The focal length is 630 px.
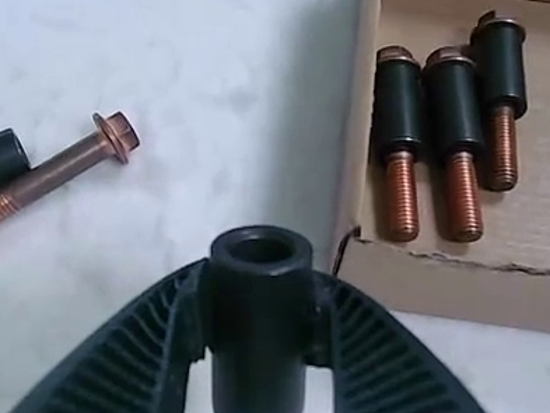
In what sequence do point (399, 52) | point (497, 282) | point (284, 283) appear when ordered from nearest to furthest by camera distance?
point (284, 283), point (497, 282), point (399, 52)

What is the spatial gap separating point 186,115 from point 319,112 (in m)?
0.051

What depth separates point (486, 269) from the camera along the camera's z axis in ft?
0.533

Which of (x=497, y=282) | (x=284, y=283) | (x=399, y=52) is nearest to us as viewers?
(x=284, y=283)

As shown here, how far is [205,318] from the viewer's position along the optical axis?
123mm

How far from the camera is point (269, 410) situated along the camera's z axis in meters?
0.127

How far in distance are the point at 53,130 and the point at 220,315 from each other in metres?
0.146

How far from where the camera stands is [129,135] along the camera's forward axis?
0.712 ft

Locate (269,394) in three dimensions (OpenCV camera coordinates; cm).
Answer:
(-0.1, 3.7, 12.6)

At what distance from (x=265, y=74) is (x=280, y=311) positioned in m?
0.151

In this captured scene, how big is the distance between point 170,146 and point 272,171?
0.039 meters

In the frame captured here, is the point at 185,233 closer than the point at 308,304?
No

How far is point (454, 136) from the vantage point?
21.4 centimetres

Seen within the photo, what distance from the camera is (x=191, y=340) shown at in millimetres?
118

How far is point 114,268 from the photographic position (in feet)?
0.688

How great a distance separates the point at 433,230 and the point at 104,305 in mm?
111

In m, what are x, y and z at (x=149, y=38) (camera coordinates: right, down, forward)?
(-0.052, -0.069, 0.260)

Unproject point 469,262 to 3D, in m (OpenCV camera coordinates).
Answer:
(0.050, 0.014, 0.161)

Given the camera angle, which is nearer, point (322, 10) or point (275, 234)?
point (275, 234)

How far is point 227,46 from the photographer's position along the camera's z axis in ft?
0.845

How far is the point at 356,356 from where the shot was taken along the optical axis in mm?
103

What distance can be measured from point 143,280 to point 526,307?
118 millimetres

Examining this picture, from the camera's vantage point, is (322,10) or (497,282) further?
(322,10)
